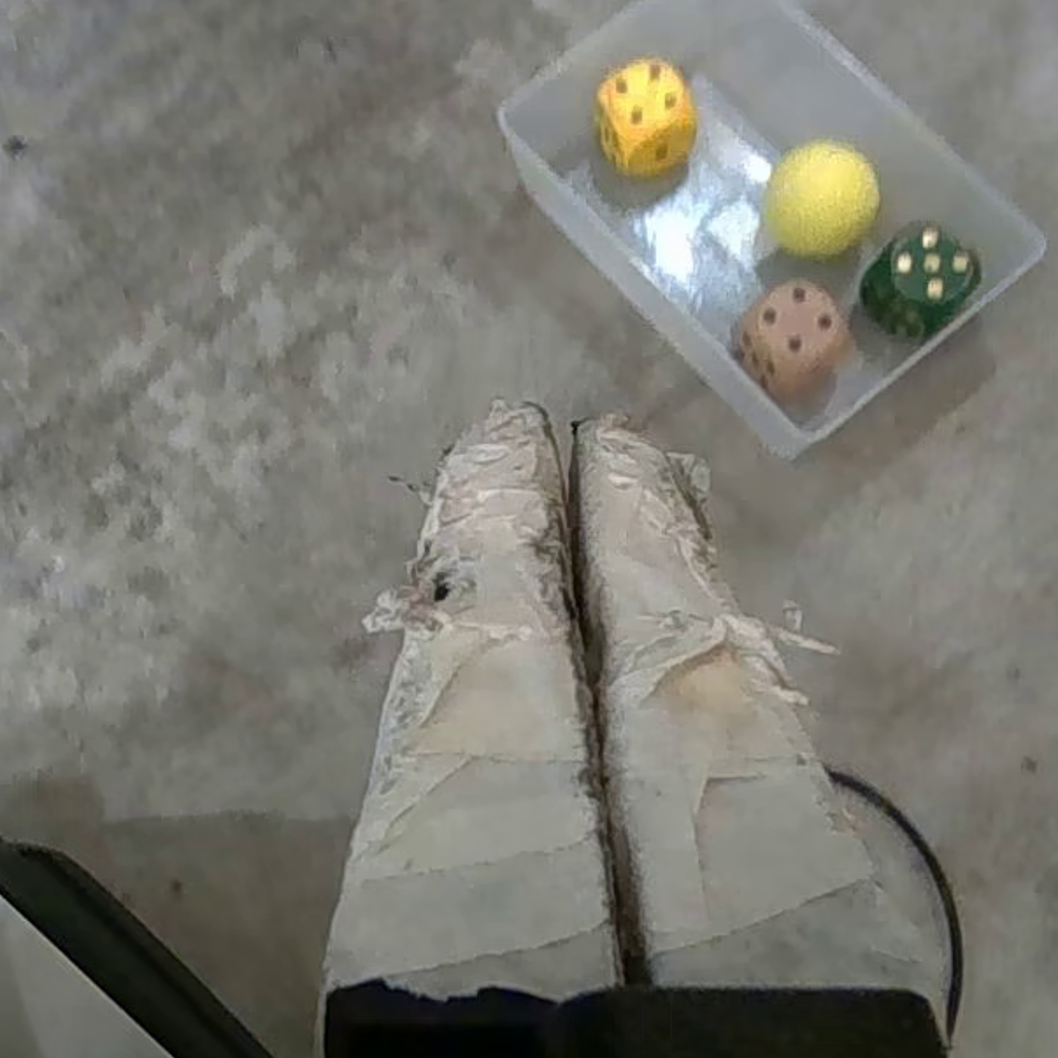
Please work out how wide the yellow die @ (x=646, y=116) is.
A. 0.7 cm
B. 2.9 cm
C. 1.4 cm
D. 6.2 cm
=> D
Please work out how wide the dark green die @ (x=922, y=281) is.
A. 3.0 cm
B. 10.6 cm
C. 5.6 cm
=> C
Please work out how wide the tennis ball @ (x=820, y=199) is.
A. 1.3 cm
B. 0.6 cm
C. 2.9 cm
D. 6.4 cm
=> D
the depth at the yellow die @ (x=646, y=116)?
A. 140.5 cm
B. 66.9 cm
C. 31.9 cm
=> B
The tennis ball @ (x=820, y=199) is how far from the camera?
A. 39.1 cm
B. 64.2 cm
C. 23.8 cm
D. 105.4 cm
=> B
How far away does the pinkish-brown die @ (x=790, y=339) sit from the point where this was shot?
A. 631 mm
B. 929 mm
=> A
